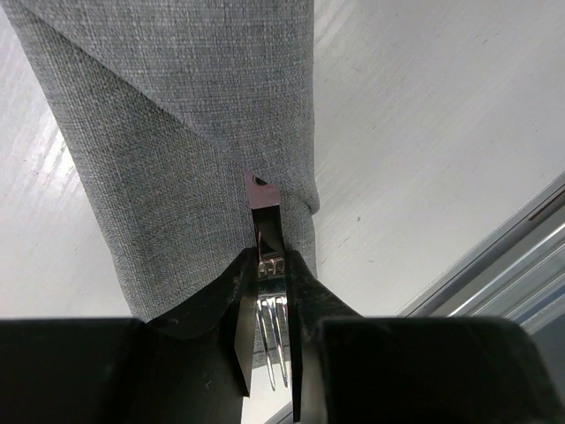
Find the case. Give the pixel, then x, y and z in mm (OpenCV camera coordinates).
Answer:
(177,132), at (-38, -29, 120)

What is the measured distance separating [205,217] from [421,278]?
0.460ft

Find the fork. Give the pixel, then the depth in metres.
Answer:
(264, 216), 0.144 metres

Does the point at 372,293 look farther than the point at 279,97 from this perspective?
Yes

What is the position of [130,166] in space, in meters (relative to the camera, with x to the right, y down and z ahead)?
(-0.054, -0.018, 0.120)

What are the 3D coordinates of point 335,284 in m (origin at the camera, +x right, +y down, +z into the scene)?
(0.029, 0.039, 0.198)

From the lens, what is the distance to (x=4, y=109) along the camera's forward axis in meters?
0.118

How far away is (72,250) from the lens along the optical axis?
15.4 cm

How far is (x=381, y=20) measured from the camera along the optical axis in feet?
0.405

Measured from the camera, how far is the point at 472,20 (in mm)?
129

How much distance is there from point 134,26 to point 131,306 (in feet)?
0.381

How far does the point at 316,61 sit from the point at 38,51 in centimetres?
8.7

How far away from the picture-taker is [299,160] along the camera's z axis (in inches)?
5.14

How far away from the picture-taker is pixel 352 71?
132 mm

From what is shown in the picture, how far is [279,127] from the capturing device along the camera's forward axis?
4.70 inches

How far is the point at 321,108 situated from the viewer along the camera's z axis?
0.138 meters

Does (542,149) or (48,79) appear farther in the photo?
(542,149)

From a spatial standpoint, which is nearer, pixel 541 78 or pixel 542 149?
pixel 541 78

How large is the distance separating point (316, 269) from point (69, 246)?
0.115 meters
